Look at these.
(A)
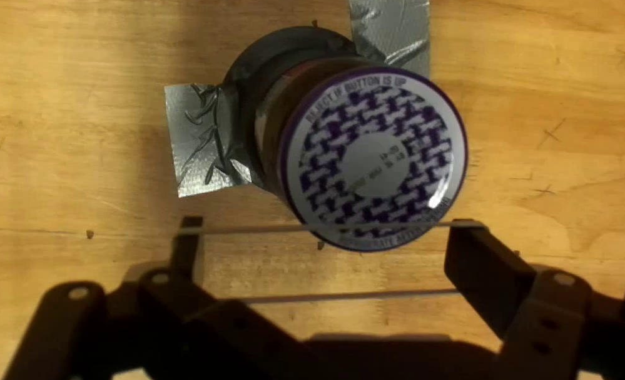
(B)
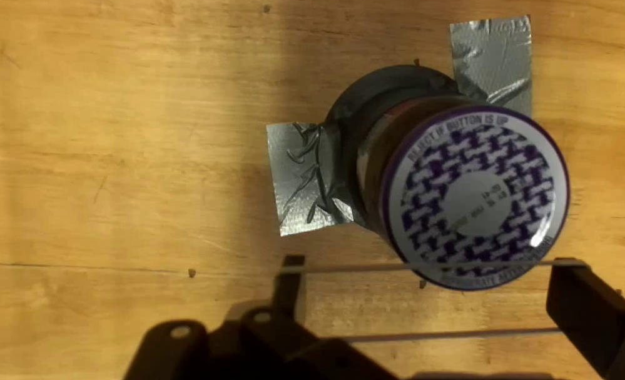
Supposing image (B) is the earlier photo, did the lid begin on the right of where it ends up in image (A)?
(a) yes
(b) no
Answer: a
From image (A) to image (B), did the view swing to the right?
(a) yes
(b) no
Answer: b
